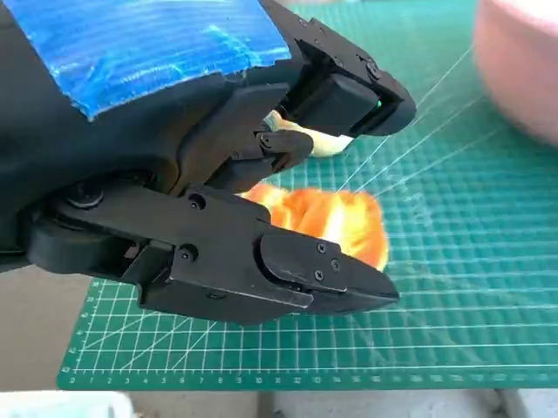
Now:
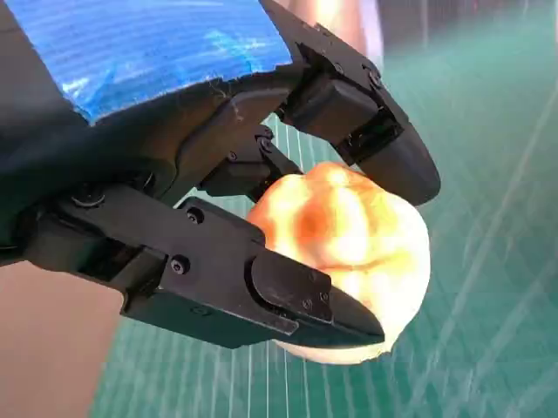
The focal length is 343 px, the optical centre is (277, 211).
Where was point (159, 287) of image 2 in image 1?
on the gripper
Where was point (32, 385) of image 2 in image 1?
hidden
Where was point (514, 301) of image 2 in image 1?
[418, 137]
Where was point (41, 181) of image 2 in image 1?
on the gripper
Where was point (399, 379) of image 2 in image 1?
[348, 162]
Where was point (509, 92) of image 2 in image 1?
[448, 37]
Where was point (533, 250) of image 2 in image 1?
[434, 117]
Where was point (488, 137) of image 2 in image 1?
[428, 59]
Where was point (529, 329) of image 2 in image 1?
[422, 148]
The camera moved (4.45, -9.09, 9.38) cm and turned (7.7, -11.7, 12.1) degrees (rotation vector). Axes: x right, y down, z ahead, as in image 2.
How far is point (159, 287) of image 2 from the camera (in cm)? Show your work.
Same point in image 1: it moves with the camera, so can't triangulate
Estimated depth ≈ 6.5 cm
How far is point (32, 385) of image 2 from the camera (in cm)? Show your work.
Same point in image 1: hidden, so can't triangulate
Estimated depth ≈ 21.9 cm
